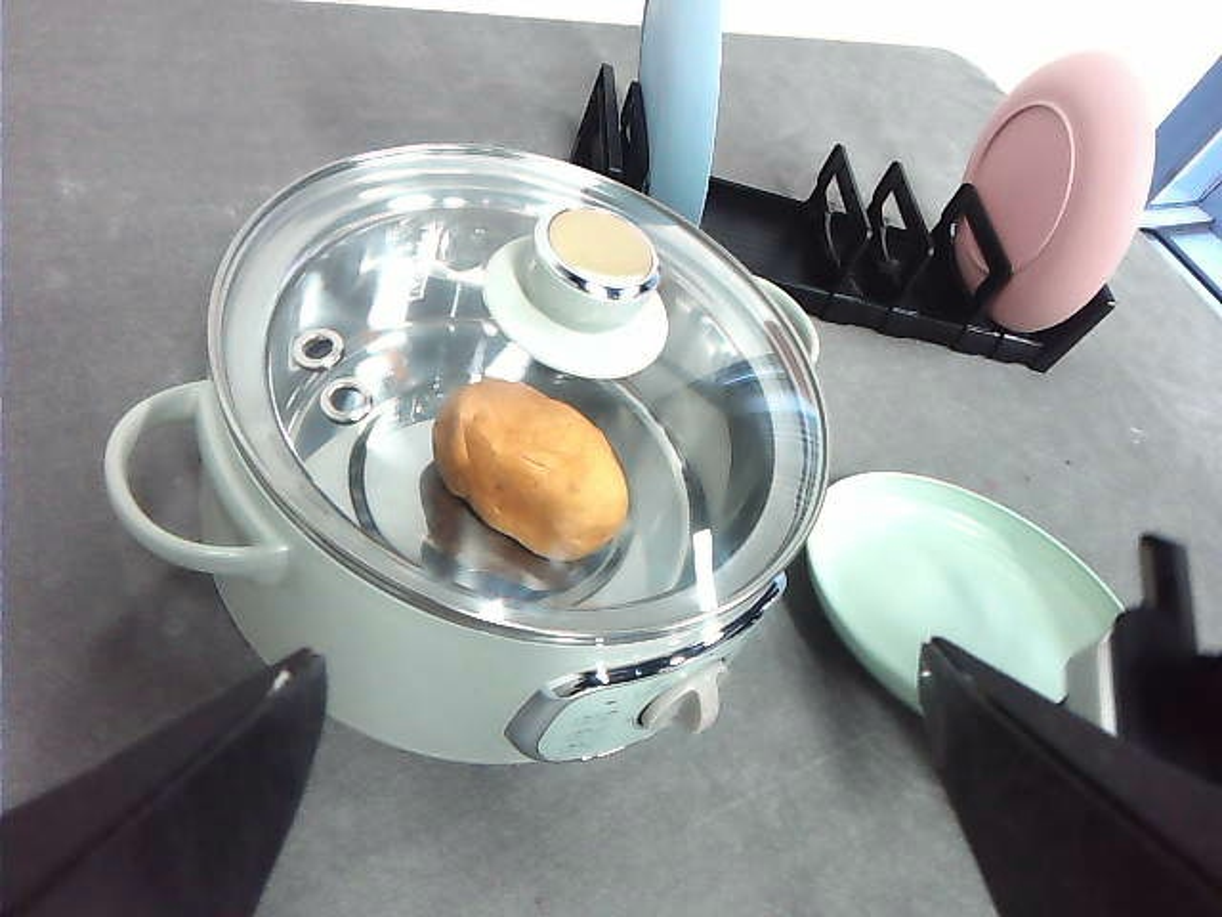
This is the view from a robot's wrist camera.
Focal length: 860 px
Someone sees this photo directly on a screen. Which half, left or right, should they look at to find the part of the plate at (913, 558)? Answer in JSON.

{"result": "right"}

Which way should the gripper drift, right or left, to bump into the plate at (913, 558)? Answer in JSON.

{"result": "right"}

